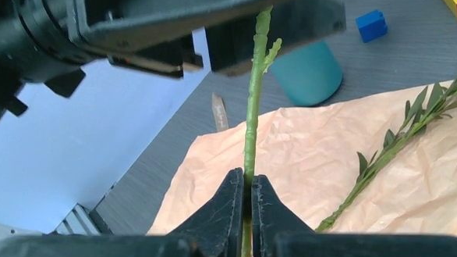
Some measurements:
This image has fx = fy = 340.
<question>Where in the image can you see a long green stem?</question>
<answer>x=256, y=87</answer>
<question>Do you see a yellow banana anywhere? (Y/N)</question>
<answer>N</answer>
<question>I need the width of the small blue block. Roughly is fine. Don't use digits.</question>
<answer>Four centimetres</answer>
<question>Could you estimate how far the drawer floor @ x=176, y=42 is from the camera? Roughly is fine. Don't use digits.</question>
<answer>Not found</answer>
